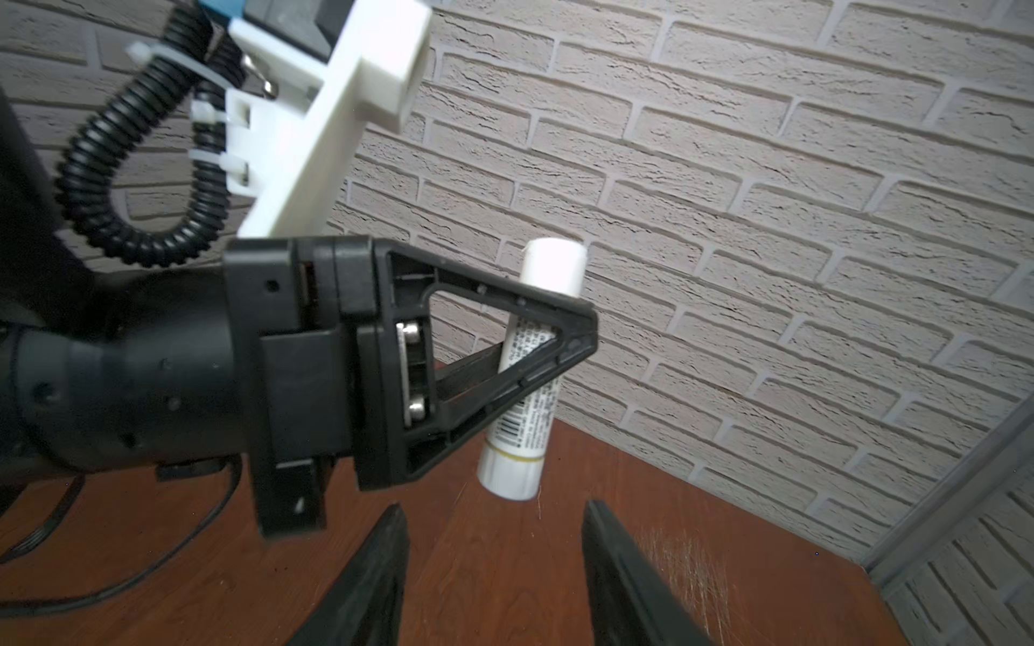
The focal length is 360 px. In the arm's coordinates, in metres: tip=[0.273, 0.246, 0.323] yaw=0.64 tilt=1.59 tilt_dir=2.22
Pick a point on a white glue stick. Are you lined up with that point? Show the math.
White glue stick: pixel (511, 463)
Going straight down, the gripper lands: below the image
Gap right in the image ≈ 0.011 m
Gap up in the image ≈ 0.035 m
Image right, in the arm's axes = (cos(yaw), sin(yaw)) = (cos(0.64), sin(0.64)) = (0.802, 0.597)
Image up, in the arm's axes = (-sin(yaw), cos(yaw)) = (-0.597, 0.802)
Move = gap right * image right + gap up * image up = 0.011 * (0.802, 0.597) + 0.035 * (-0.597, 0.802) = (-0.012, 0.035) m
Target = tip + move = (0.273, 0.246) + (-0.012, 0.035) = (0.261, 0.281) m
Distance to move = sqrt((-0.012)^2 + 0.035^2) = 0.037 m
Lined up (within 0.02 m)? 0.037 >= 0.02, so no
